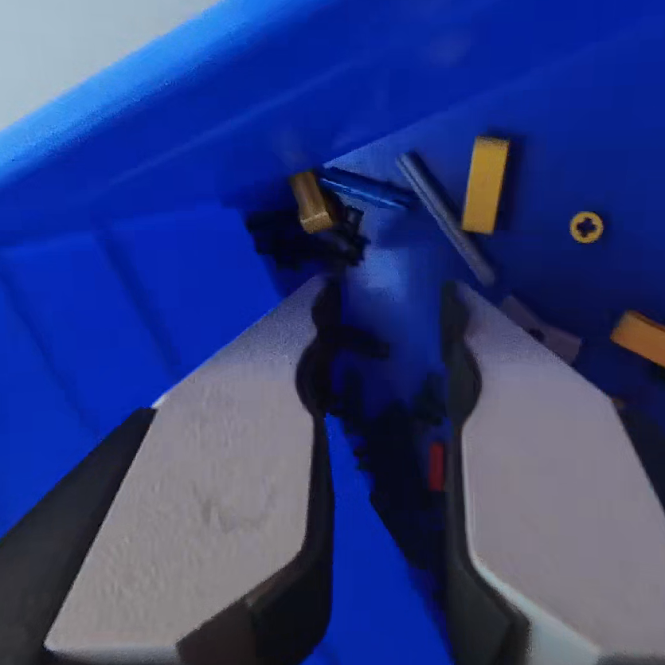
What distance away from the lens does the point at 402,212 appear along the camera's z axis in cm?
16.8

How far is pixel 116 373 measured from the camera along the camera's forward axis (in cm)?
13.4

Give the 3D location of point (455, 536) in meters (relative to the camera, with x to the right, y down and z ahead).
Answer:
(0.015, 0.024, 0.074)

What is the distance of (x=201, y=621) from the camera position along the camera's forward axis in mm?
67

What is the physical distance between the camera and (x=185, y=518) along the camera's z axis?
0.079 metres

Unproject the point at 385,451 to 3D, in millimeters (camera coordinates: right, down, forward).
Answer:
(17, 37, 194)

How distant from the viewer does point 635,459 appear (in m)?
0.082

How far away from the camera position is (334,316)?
12.7 centimetres

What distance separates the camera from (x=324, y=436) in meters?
0.091

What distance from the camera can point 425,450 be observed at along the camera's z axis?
0.190 metres

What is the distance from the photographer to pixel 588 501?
77 millimetres
